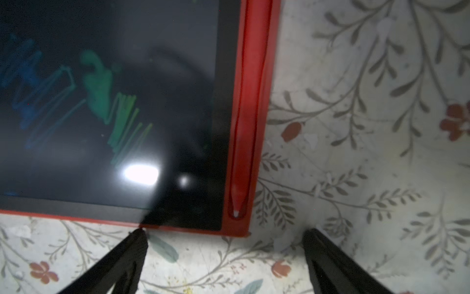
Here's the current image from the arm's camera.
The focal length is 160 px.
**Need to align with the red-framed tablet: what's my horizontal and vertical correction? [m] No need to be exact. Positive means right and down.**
(-0.04, -0.07)

